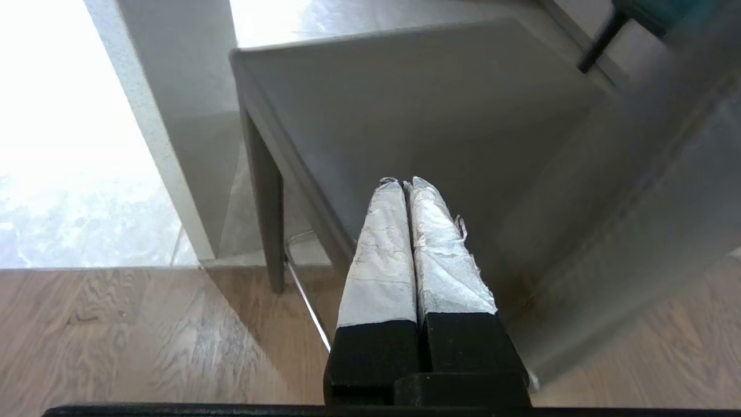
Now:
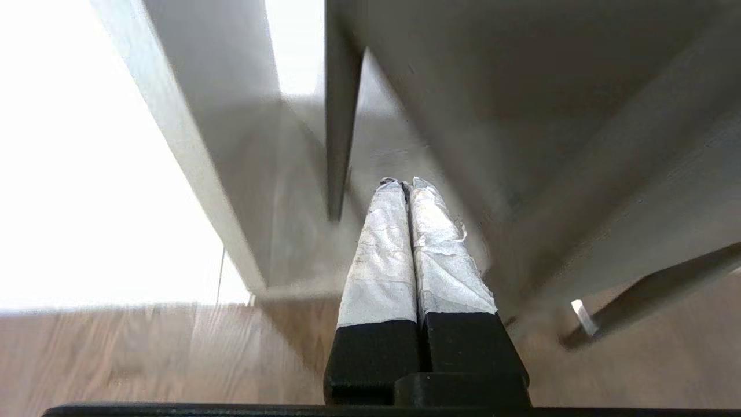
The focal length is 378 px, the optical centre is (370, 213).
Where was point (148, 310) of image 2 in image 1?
[108, 272]
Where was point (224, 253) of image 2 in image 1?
[182, 231]
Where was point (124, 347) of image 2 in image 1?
[84, 300]
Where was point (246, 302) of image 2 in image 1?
[196, 269]
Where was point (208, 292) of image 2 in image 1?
[163, 260]
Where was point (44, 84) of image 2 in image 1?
[41, 92]
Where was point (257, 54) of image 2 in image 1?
[219, 65]
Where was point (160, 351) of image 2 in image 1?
[115, 304]
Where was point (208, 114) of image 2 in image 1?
[161, 86]
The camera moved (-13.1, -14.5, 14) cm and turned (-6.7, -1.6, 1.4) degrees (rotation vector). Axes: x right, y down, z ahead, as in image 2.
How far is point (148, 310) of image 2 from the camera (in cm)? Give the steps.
Same point in image 1: (108, 272)
Lens distortion: small
Without the rotation = (108, 272) rotated by (6.7, 1.6, -1.4) degrees = (127, 233)
Disparity in y = 233 - 310 = -77 px
Pixels from centre = 233 - 213 = 20 px
Depth = (focal length × move down - pixels from centre × move ahead) / disparity = (378 × (-14.5) - 20 × 14) / (-77) = (-5481 - 280) / (-77) = -5761 / (-77) = 74.8 cm
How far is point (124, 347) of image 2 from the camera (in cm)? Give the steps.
Same point in image 1: (84, 300)
Lens distortion: small
Without the rotation = (84, 300) rotated by (6.7, 1.6, -1.4) degrees = (107, 260)
Disparity in y = 260 - 347 = -87 px
Pixels from centre = 260 - 213 = 47 px
Depth = (focal length × move down - pixels from centre × move ahead) / disparity = (378 × (-14.5) - 47 × 14) / (-87) = (-5481 - 658) / (-87) = -6139 / (-87) = 70.6 cm
